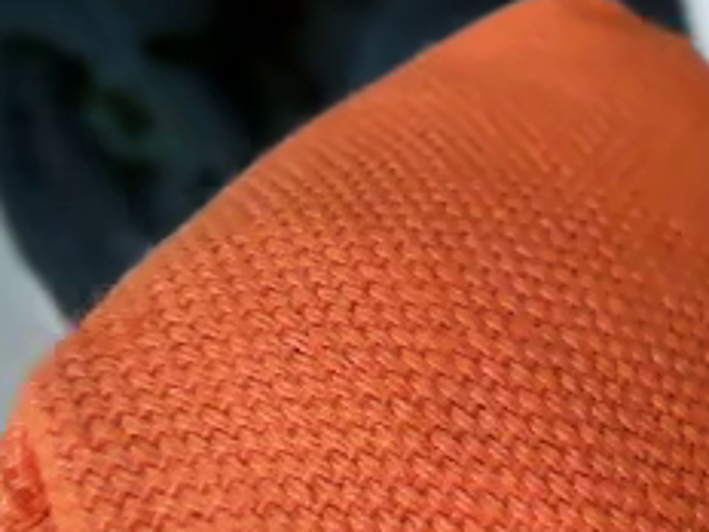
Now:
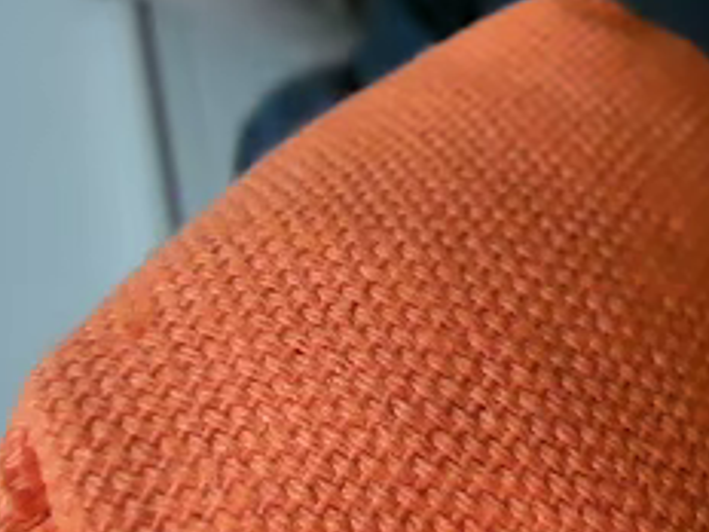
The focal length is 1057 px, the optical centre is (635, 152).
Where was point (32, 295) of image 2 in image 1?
out of view
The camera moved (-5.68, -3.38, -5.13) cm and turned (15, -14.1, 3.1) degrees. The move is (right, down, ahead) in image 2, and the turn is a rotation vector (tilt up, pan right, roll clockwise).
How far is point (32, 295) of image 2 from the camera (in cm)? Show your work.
Match in image 1: out of view, so can't triangulate
Depth: about 85.5 cm
